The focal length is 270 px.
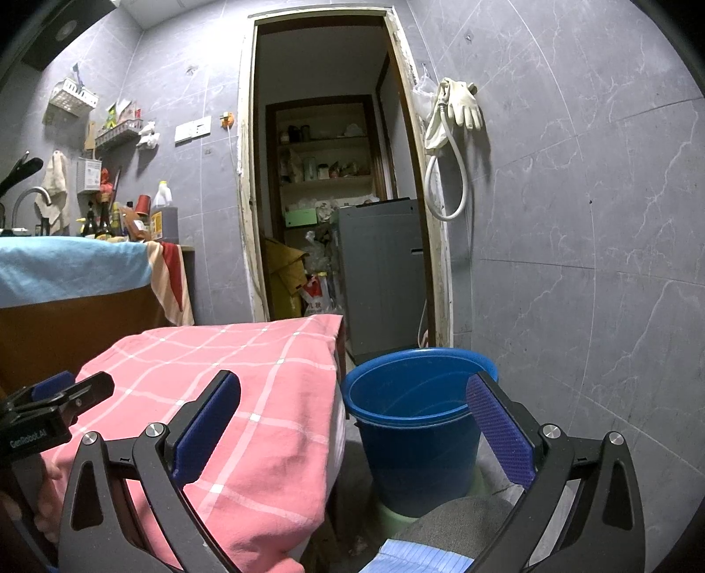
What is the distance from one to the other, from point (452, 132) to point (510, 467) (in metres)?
1.08

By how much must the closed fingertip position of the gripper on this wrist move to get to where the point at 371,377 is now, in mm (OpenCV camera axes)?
(42, 126, 385)

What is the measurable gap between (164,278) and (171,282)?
0.04 meters

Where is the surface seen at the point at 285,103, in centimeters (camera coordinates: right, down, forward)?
(-58.0, -172.8, 196.0)

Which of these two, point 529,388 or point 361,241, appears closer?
point 529,388

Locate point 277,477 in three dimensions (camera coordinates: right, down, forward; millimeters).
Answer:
(-62, 157, 188)

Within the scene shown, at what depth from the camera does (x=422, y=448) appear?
320 mm

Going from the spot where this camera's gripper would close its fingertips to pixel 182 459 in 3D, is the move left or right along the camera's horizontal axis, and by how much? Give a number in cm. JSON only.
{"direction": "left", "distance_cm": 5.0}

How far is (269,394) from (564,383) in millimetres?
683

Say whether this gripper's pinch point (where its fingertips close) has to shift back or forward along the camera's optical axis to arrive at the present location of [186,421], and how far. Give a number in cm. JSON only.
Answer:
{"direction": "back", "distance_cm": 6.0}

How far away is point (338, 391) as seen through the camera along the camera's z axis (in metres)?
0.32

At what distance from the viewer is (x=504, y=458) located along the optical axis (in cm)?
7.1

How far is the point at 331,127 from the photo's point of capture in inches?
81.60

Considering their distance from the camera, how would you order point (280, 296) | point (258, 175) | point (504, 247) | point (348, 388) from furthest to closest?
1. point (280, 296)
2. point (258, 175)
3. point (504, 247)
4. point (348, 388)

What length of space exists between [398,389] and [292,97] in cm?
251.8

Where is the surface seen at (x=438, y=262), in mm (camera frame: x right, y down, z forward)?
(346, -124, 1017)

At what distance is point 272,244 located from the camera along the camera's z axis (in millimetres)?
1854

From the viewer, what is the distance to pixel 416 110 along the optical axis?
2.889 ft

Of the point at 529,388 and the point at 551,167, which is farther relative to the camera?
the point at 529,388

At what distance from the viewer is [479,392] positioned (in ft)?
0.33

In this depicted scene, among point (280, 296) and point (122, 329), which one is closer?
point (122, 329)

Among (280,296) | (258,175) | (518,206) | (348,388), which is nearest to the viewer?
(348,388)

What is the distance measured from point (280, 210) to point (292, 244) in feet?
0.99

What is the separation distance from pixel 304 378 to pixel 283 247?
1659 mm

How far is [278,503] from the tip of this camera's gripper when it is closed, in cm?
14.6

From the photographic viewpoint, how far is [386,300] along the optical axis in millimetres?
1379

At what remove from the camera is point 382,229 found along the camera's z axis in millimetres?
1327
